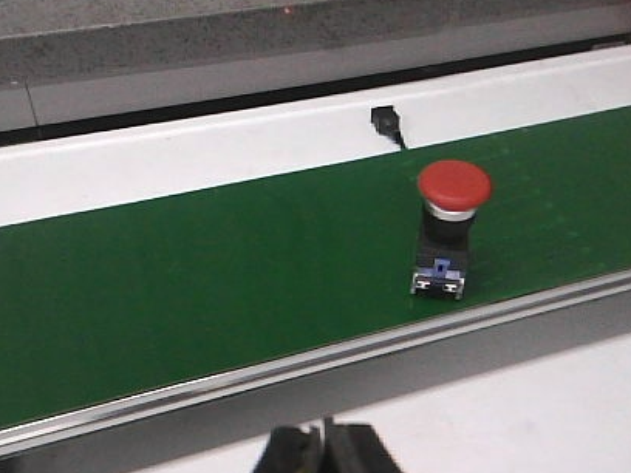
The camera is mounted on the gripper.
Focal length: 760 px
For the red button at 452,184, the width is 4 cm.
In camera coordinates, the red button at 452,184 has a depth of 40 cm.
